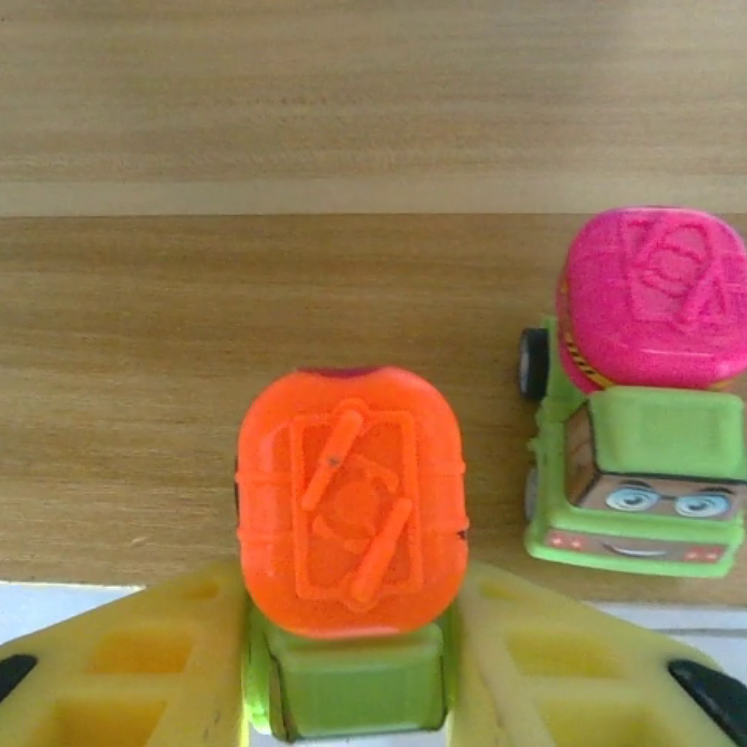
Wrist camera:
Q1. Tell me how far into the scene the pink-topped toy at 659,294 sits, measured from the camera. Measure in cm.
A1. Around 8.6cm.

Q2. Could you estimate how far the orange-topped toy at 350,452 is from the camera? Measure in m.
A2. Around 0.069m.

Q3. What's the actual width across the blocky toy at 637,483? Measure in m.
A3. Around 0.035m.

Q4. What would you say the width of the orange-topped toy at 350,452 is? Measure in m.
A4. Around 0.026m.

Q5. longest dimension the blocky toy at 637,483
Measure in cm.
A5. Around 5.6cm.

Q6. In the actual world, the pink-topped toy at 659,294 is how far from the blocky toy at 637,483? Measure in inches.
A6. Around 1.1in.

